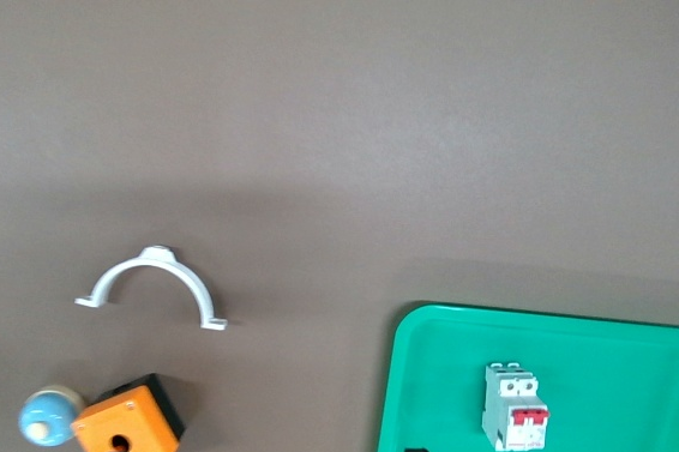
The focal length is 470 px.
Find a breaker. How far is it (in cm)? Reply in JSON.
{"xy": [515, 416], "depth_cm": 42.5}
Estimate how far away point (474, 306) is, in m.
0.467
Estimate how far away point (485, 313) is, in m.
0.446
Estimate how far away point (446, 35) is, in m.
0.406
